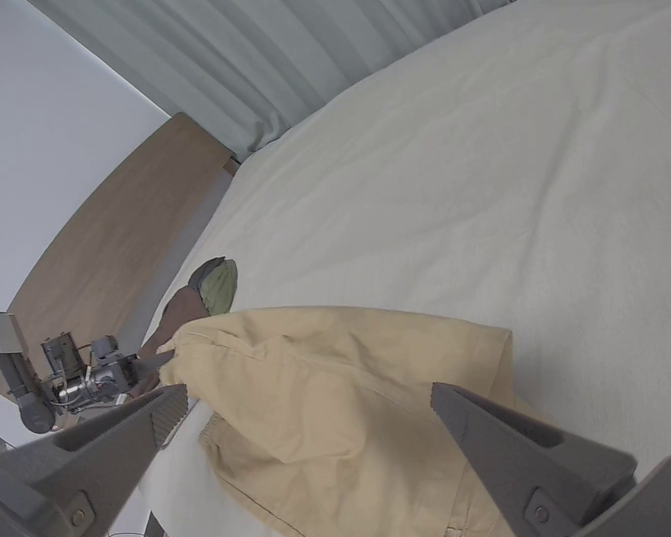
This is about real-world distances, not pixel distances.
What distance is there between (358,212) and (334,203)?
85 mm

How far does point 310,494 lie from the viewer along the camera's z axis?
211 millimetres

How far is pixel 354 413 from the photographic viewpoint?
193 mm

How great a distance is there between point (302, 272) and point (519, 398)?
1.133 ft

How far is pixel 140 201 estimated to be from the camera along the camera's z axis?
3.012 feet

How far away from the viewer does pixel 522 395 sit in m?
0.168

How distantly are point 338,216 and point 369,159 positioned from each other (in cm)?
15.0

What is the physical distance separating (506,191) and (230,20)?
1.249m

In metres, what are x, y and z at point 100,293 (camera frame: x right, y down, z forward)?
(-0.849, 0.104, 0.737)

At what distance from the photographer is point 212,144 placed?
124.7cm

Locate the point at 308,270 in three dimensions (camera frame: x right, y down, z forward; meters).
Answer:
(-0.045, 0.003, 0.429)

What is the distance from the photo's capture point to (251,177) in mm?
1052

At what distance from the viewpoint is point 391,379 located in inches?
7.84

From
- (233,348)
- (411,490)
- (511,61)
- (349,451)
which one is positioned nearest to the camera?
(411,490)

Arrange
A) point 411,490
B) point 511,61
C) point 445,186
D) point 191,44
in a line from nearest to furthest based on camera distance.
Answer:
point 411,490 → point 445,186 → point 511,61 → point 191,44

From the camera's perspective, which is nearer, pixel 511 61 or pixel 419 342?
pixel 419 342

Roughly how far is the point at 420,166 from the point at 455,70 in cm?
36.5

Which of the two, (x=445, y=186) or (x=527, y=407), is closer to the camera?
(x=527, y=407)

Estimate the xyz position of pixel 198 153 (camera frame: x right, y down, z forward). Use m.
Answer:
(-0.702, -0.598, 1.181)

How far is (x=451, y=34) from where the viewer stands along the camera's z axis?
0.678m

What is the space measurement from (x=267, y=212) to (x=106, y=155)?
0.946m

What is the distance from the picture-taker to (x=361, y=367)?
8.25 inches
